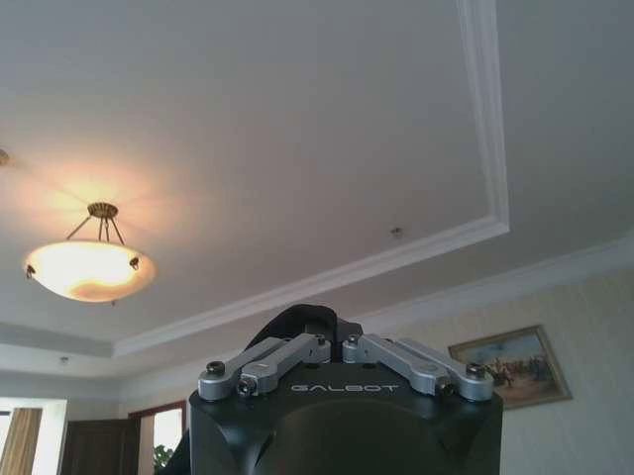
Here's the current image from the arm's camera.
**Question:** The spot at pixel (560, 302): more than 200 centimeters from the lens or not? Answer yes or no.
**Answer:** yes

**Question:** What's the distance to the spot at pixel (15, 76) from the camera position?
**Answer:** Depth: 127 centimeters.

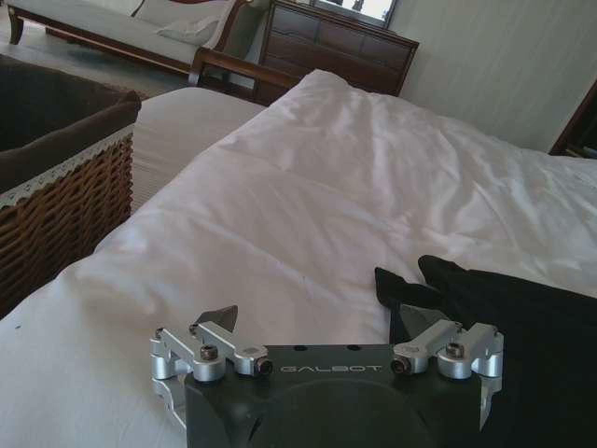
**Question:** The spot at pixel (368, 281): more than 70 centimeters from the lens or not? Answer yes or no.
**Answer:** no

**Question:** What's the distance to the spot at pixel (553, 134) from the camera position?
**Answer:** Depth: 331 centimeters.

